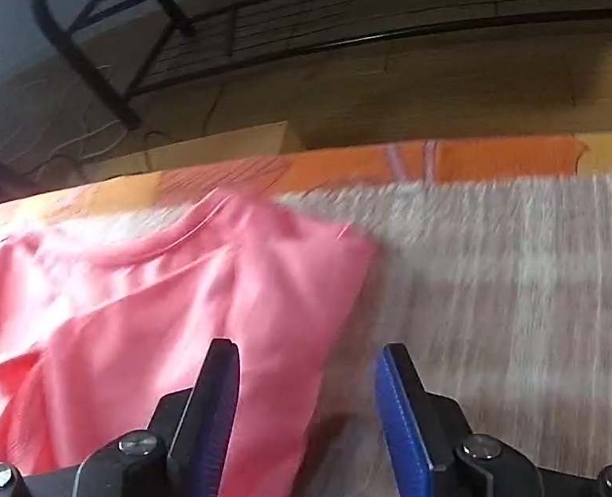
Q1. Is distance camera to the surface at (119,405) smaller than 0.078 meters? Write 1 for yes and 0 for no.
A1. 0

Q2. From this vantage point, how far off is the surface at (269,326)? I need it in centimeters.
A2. Around 14.6 centimeters

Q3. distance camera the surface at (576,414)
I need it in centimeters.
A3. Around 11.1 centimeters

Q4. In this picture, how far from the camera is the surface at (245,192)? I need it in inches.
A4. Around 8.2 inches

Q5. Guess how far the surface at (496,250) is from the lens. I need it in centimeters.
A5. Around 14.5 centimeters

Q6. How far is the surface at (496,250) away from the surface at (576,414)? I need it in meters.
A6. Around 0.057 meters

